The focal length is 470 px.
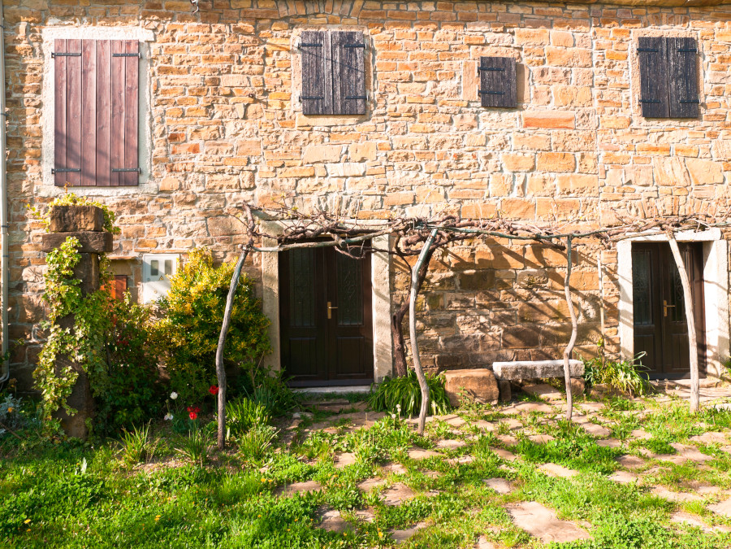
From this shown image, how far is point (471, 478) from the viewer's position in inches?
134

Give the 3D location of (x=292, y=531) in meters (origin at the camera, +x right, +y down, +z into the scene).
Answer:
(-0.42, 1.48, 2.71)

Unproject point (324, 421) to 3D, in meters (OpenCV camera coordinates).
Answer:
(-0.41, 1.46, 4.68)

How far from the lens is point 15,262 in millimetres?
5340

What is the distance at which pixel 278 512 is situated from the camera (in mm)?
2881

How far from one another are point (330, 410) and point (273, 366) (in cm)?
89

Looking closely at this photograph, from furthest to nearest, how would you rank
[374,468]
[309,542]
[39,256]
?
[39,256]
[374,468]
[309,542]

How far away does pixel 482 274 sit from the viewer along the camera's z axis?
5.86m

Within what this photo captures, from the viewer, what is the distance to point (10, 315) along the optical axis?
533cm

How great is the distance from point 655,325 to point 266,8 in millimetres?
6375

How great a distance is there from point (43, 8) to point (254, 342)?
4.57 meters

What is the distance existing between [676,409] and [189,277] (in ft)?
17.2

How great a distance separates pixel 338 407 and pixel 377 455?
146 cm

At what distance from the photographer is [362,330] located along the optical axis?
5.84 m

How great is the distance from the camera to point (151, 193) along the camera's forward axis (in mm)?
5508

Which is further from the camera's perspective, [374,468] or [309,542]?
[374,468]

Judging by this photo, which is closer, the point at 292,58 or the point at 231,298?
the point at 231,298

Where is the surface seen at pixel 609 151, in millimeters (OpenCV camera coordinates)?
(3122, -1569, 6012)

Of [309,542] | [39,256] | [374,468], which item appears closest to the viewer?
[309,542]

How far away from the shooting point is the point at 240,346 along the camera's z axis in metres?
5.02

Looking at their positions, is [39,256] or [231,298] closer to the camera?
[231,298]

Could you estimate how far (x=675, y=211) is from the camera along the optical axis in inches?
237

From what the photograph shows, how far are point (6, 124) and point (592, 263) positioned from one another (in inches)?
284
